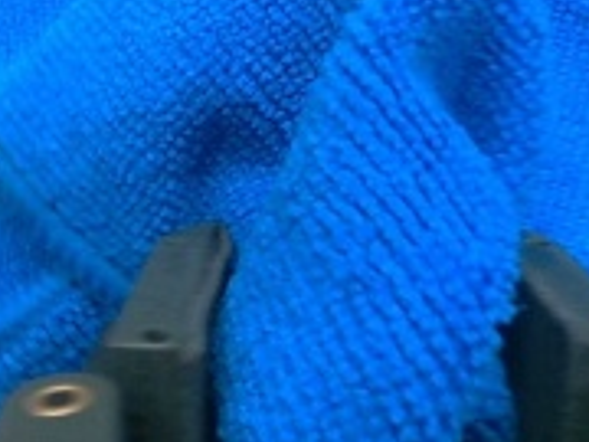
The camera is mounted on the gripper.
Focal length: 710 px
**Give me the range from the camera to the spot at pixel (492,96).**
10.0 cm

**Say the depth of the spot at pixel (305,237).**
8.1 cm

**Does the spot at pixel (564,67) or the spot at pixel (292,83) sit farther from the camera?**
The spot at pixel (564,67)

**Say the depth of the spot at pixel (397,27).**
8.8 cm

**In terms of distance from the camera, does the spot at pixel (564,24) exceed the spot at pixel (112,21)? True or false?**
True

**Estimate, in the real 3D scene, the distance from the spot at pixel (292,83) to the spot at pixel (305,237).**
2.8 cm

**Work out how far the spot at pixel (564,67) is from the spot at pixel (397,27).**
5.7 cm

